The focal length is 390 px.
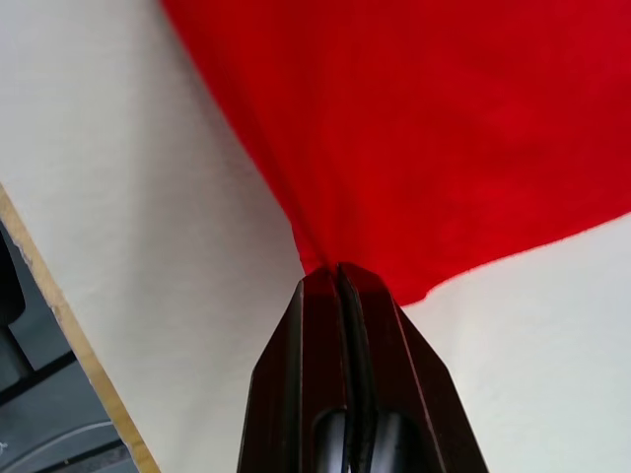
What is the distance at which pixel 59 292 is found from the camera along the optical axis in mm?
119

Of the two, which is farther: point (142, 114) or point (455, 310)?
point (455, 310)

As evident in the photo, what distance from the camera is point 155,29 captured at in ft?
0.354

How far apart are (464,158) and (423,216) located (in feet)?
0.081

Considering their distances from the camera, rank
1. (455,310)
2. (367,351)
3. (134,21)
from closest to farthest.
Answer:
(367,351) < (134,21) < (455,310)

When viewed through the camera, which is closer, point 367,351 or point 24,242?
point 367,351

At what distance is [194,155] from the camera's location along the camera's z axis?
116 millimetres

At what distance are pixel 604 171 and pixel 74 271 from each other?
7.53 inches

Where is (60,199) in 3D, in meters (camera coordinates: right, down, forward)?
(-0.075, -0.010, 0.112)

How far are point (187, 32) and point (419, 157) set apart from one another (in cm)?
7.9

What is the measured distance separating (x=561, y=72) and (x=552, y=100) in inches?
0.42

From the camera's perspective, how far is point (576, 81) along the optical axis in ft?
0.464

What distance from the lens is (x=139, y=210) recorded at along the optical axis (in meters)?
0.114

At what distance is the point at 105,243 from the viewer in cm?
11.4

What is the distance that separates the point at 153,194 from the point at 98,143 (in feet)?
0.069

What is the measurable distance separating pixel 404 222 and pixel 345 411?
8.0 centimetres

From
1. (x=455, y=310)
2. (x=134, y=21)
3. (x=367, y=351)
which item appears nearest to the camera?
(x=367, y=351)

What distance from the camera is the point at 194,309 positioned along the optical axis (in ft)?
0.400

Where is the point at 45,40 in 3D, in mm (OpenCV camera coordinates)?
(-76, -54, 107)

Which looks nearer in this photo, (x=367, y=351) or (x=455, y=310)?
(x=367, y=351)

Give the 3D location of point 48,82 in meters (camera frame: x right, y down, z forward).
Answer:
(-0.076, -0.043, 0.109)

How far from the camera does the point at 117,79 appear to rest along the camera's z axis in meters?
0.109

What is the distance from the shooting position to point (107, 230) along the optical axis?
114 millimetres
